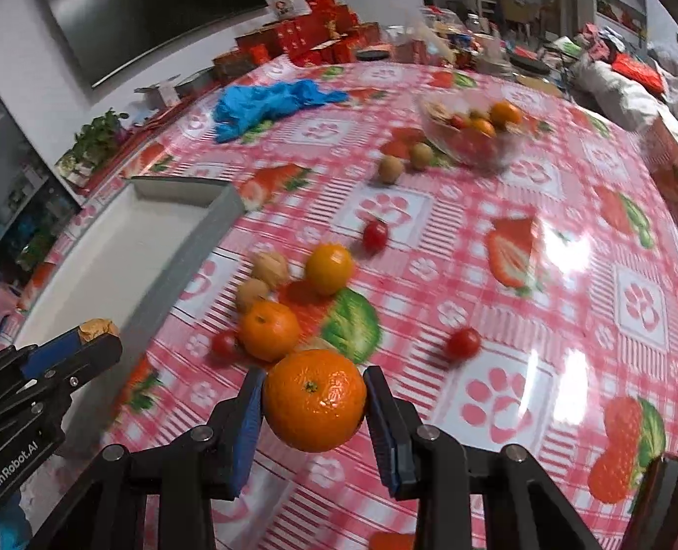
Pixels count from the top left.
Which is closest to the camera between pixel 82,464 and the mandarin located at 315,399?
The mandarin located at 315,399.

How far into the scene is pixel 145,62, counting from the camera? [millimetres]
1299 mm.

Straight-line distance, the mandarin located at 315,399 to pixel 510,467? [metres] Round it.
0.06 m.

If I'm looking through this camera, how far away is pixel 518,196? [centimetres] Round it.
25 cm.

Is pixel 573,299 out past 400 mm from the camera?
No.

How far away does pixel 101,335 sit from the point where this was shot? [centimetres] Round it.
13 cm.

